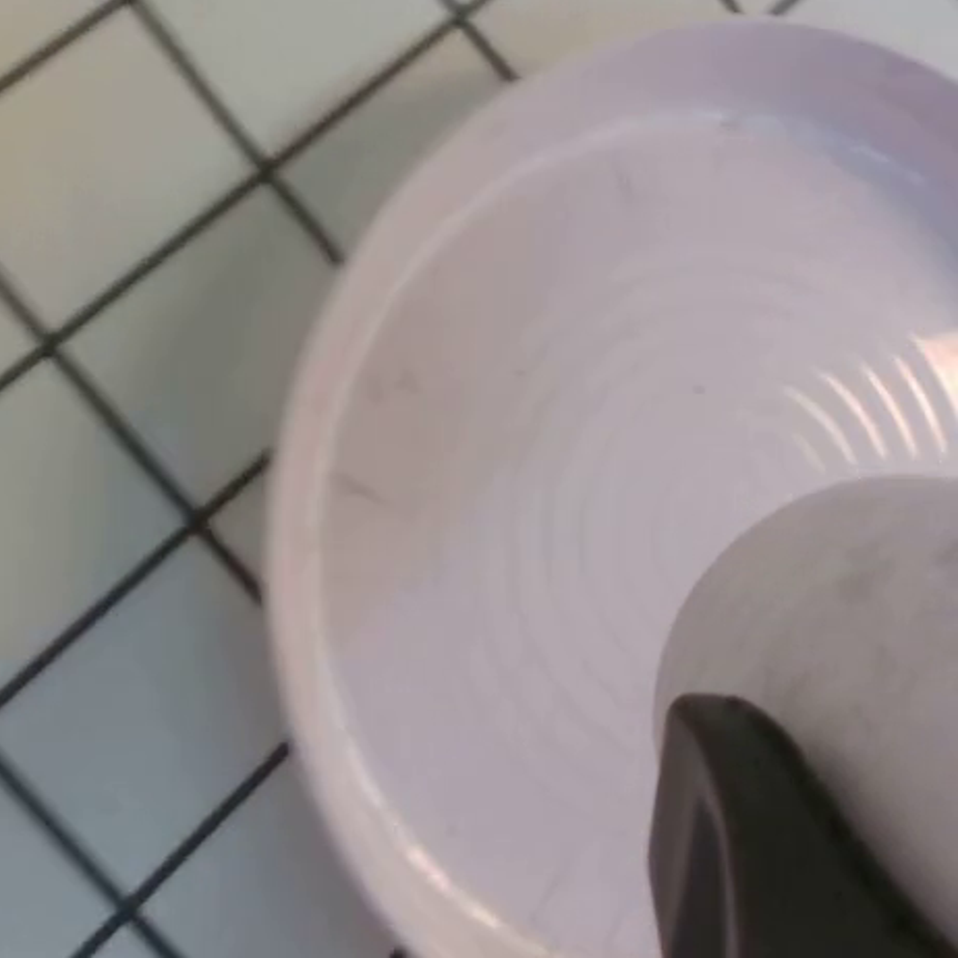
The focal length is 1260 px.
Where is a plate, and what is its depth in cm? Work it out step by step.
Pixel: (500, 461)
Edges: (347, 856), (856, 42)
Apparent size = sqrt((856 - 347)**2 + (856 - 42)**2) = 960 px
Physical size ~ 19.8 cm
Distance from the camera = focal length * physical size / apparent size = 1260 * 19.8 / 960 = 26.0 cm
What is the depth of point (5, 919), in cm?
23.2
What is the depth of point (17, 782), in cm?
23.6
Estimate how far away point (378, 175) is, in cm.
27.1
